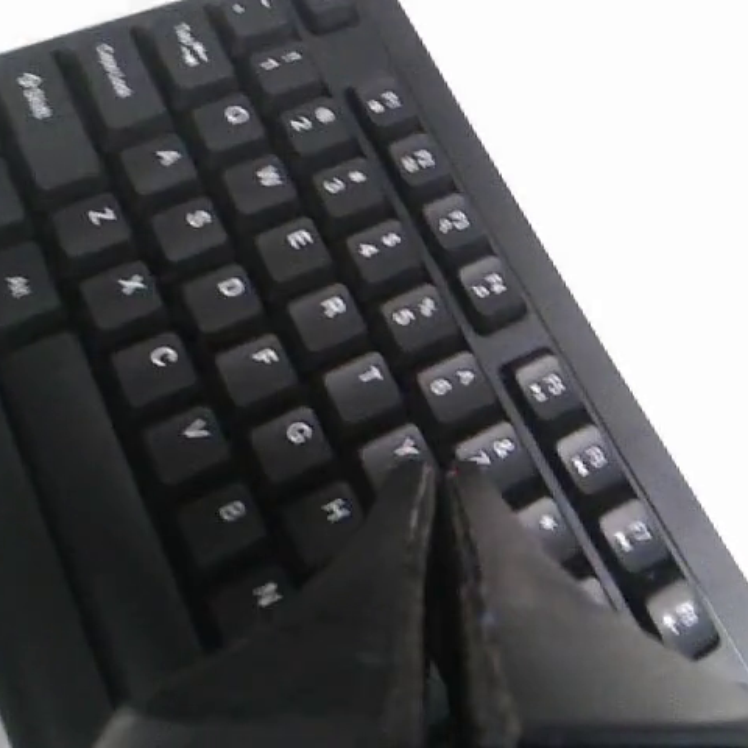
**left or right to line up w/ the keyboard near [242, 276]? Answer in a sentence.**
Relative to the end effector, the keyboard near [242, 276] falls on the left.

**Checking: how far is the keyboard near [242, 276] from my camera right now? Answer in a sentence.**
The depth of the keyboard near [242, 276] is 18 centimeters.

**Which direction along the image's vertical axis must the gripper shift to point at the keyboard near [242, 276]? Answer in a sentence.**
To line up on the keyboard near [242, 276], the camera view shows the gripper should go up.

